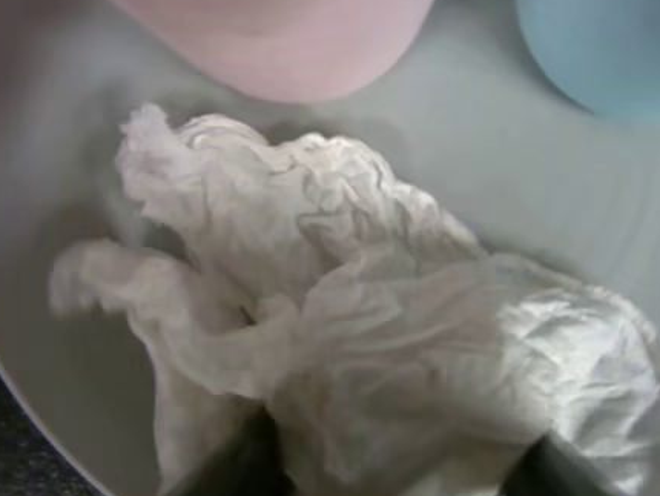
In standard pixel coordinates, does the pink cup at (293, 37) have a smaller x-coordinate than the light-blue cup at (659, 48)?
Yes.
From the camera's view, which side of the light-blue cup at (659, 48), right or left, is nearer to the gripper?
Left.
